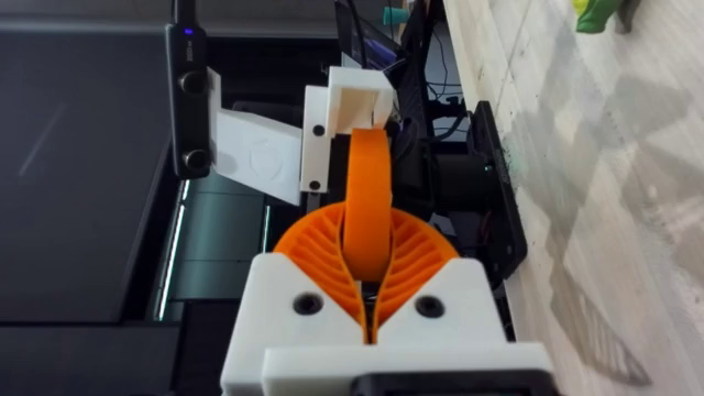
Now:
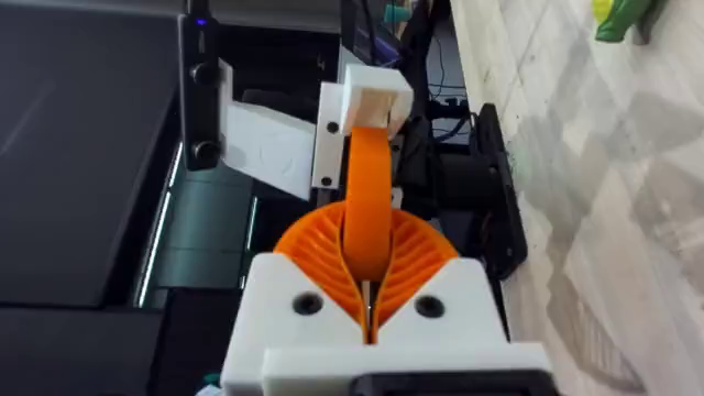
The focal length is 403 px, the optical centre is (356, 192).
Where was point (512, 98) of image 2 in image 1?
[504, 94]
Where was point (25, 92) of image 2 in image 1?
[39, 116]
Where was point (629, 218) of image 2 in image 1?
[620, 205]
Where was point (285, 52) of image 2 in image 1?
[288, 60]
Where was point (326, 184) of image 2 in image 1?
[314, 188]
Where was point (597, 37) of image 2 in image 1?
[578, 29]
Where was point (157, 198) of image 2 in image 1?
[171, 212]
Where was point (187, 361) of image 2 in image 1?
[206, 372]
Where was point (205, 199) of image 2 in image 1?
[217, 211]
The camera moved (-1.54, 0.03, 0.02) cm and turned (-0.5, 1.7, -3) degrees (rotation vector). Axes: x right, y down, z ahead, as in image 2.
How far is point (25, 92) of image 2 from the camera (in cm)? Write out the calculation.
Match in image 1: (39, 116)
Lens distortion: small
Corrected for the turn = (39, 116) rotated by (0.5, -1.7, 3) degrees = (23, 93)
Shift in x = 23 - 25 = -2 px, too small to triangulate
Depth ≈ 281.0 cm
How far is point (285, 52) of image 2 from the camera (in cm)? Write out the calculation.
Match in image 1: (288, 60)
Lens distortion: small
Corrected for the turn = (288, 60) rotated by (0.5, -1.7, 3) degrees = (283, 52)
Shift in x = 283 - 285 = -2 px, too small to triangulate
Depth ≈ 343.1 cm
